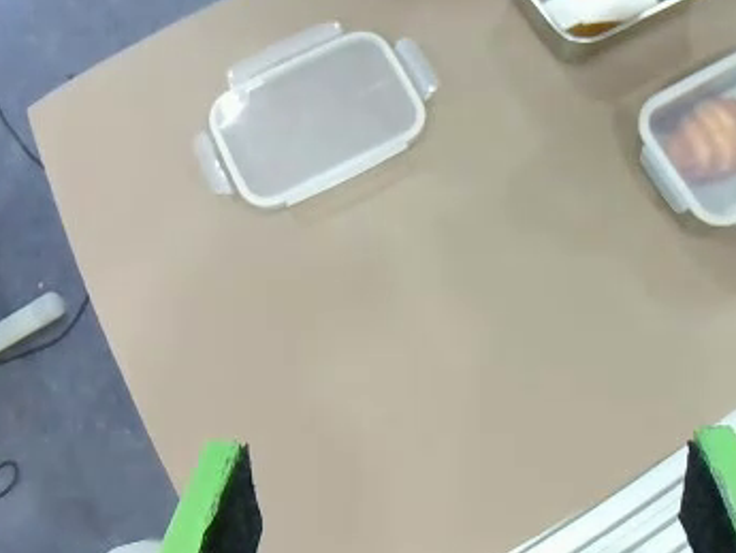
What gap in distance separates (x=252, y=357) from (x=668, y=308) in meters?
0.366

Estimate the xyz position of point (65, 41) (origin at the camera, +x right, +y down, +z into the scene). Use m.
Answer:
(-0.785, -0.581, 1.815)

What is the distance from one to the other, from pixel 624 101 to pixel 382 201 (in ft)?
0.822

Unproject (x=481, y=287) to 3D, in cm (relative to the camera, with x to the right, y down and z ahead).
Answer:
(9.7, 0.9, 66.1)

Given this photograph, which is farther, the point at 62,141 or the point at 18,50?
the point at 18,50

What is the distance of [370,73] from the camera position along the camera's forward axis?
0.716m

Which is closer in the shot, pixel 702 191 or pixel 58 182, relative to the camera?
pixel 702 191

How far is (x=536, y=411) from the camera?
633mm

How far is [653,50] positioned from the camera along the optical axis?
70.7 centimetres

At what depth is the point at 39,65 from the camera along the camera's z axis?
1.806 m

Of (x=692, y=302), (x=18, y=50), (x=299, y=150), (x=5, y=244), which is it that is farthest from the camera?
(x=18, y=50)

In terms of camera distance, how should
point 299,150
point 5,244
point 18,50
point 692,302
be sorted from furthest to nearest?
1. point 18,50
2. point 5,244
3. point 299,150
4. point 692,302

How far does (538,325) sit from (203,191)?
1.071 feet

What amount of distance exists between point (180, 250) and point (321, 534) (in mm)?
279

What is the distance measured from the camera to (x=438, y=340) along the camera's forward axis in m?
0.653

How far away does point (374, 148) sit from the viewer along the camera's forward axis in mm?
692

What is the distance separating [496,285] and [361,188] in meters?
0.148

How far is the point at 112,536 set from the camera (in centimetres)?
150.6

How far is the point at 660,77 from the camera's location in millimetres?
699

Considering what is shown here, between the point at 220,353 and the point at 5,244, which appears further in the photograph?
the point at 5,244

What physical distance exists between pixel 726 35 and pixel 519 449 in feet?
1.530

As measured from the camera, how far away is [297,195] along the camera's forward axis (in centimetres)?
68.5

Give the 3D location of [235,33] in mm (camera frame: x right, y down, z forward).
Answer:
(-137, -242, 747)
